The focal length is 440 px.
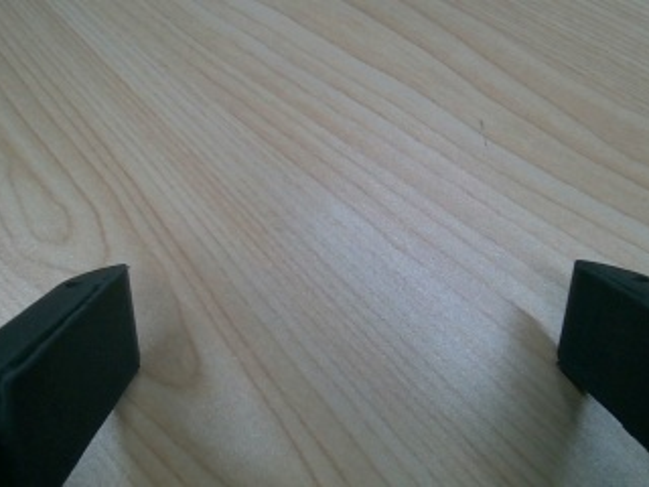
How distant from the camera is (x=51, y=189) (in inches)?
4.46

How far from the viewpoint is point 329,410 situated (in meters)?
0.09

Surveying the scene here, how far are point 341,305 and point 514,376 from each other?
40 mm

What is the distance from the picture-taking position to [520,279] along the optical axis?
0.11 meters

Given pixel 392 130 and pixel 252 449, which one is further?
pixel 392 130

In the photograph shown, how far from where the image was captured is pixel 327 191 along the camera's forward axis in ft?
0.38

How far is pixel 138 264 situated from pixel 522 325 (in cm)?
9.0

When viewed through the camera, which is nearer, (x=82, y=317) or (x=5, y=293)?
(x=82, y=317)

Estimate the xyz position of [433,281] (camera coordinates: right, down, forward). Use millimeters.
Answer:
(25, 9, 105)

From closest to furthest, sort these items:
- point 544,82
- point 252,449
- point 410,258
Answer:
point 252,449 → point 410,258 → point 544,82

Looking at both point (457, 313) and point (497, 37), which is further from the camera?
point (497, 37)

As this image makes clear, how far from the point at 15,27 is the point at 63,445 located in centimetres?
14.7

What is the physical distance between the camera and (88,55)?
137mm

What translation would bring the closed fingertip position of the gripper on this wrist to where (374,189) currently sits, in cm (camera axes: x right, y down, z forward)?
(0.9, -2.1, 0.4)

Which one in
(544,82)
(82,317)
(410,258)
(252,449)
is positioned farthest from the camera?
(544,82)

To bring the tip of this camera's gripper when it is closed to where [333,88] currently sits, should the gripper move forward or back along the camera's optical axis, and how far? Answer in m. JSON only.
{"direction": "forward", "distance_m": 0.021}

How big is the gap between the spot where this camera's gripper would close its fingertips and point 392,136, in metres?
0.04

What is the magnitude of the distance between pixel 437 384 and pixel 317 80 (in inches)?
3.67

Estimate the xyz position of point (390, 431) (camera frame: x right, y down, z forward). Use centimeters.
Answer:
(1.3, 3.8, 8.9)

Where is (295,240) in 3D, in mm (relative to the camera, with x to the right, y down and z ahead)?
(-7, -1, 109)

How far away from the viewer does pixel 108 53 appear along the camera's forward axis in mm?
138

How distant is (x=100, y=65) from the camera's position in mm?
135

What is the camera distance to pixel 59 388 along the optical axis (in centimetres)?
5.9

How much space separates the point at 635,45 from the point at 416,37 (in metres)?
0.07

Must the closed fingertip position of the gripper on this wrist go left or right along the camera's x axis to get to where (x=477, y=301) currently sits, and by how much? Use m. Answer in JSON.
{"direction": "right", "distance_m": 0.031}

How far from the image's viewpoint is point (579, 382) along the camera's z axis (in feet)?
0.29

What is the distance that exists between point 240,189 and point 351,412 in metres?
0.06
